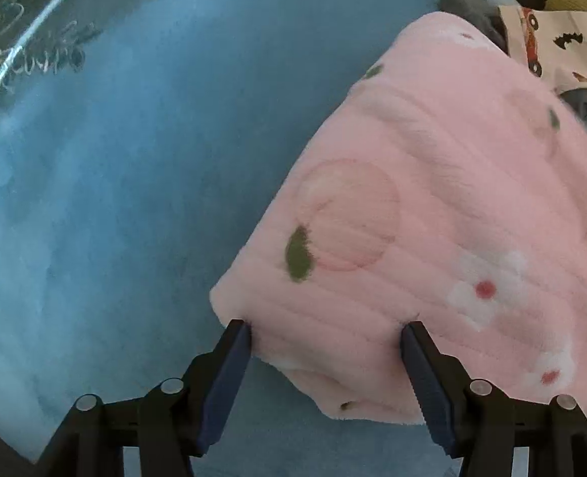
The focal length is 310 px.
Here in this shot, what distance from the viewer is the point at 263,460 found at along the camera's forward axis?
142 mm

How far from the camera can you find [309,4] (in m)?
0.214

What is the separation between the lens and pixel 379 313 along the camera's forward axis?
0.383ft

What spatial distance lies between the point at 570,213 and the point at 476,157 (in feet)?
0.284

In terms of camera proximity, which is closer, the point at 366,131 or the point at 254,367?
the point at 366,131

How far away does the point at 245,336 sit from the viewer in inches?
4.60

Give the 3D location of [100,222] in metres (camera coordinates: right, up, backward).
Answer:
(-0.109, 0.009, -0.150)

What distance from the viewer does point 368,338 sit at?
11.5cm

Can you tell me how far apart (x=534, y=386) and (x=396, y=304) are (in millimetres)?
98

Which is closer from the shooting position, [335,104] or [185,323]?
[185,323]

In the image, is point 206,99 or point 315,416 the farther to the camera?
point 206,99

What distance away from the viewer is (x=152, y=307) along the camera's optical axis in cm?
14.9

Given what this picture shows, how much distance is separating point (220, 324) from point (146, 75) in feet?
0.546

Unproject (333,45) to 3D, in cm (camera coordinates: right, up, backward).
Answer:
(2.8, 15.2, -20.9)

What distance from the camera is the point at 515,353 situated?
0.375ft

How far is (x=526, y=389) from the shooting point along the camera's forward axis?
11.2cm

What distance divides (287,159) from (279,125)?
0.024 meters
